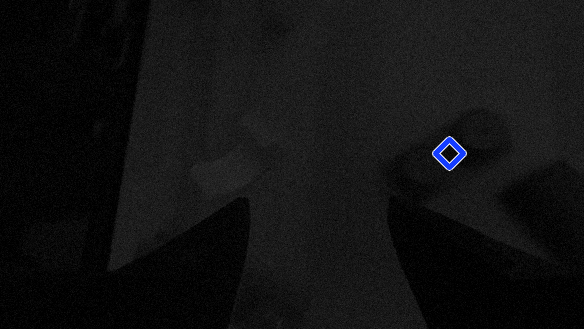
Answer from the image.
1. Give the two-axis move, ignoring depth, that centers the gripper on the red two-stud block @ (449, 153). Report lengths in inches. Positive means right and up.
2.8, 0.3
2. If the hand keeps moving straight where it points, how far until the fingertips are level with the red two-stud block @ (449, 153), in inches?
1.9
